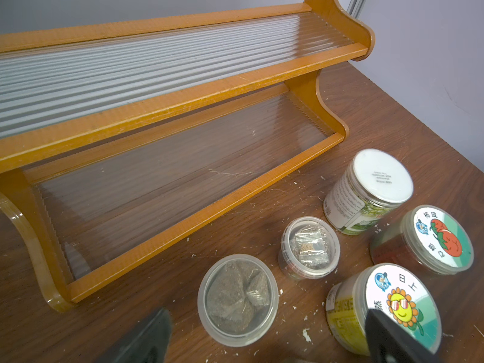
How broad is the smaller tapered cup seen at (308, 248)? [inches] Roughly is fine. 3 in
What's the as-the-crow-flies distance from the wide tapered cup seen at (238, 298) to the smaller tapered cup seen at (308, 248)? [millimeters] 94 mm
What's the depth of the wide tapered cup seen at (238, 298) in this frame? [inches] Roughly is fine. 8 in
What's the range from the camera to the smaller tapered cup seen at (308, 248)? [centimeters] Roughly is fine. 24 cm
